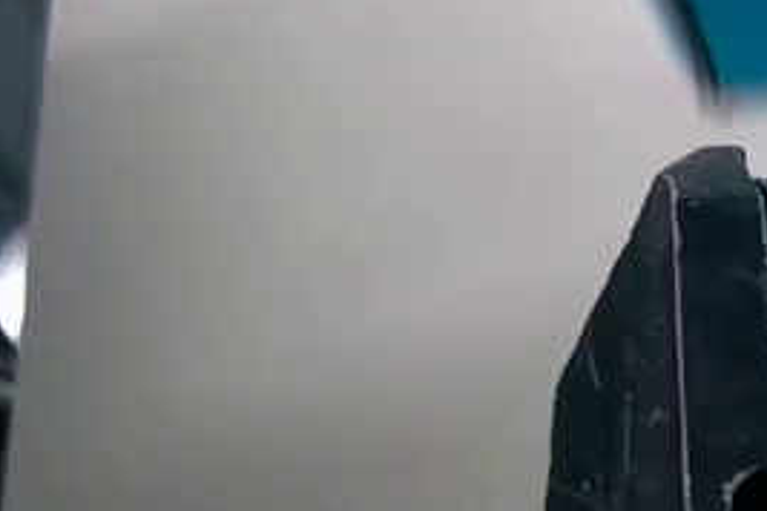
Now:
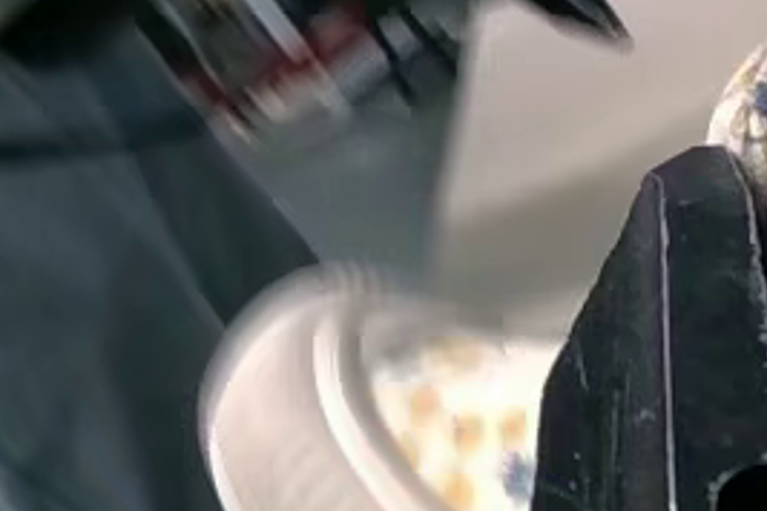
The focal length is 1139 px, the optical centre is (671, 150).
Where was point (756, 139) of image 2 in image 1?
moved
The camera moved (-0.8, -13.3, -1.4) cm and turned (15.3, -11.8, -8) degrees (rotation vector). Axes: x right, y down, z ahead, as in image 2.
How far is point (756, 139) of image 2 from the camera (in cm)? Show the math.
Same point in image 1: it moved, so can't triangulate
Estimated depth: about 9.7 cm
